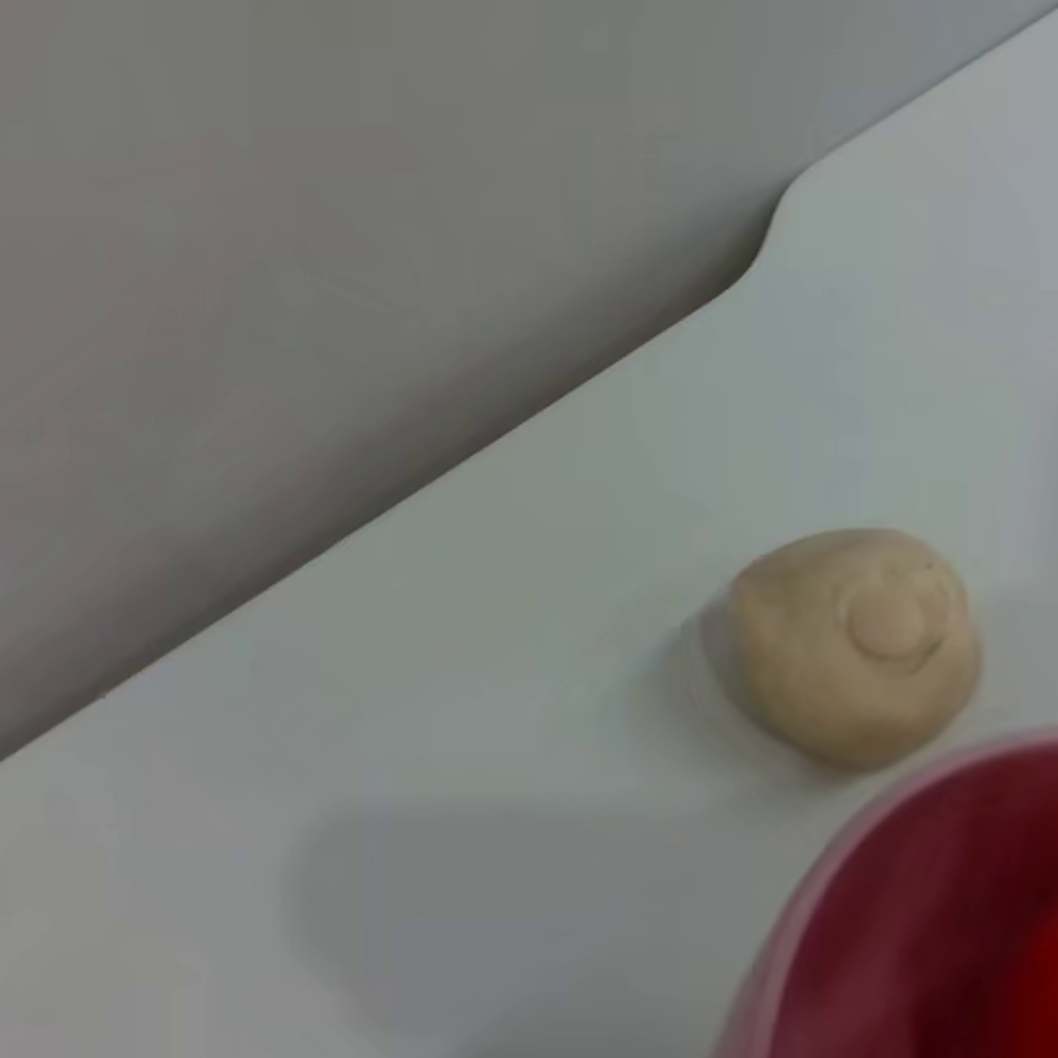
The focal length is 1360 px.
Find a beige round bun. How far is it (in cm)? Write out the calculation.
Position in the image: (859, 652)
Opposite edges: (828, 534), (886, 763)
Span in pixels = √((886 − 828)² + (763 − 534)²) = 236 px
Real span ≈ 5.6 cm
Depth = focal length × real span / span in pixels = 1360 × 5.6 / 236 = 32.3 cm
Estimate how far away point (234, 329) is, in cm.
35.9
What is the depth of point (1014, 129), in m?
0.462
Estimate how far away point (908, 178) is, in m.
0.456
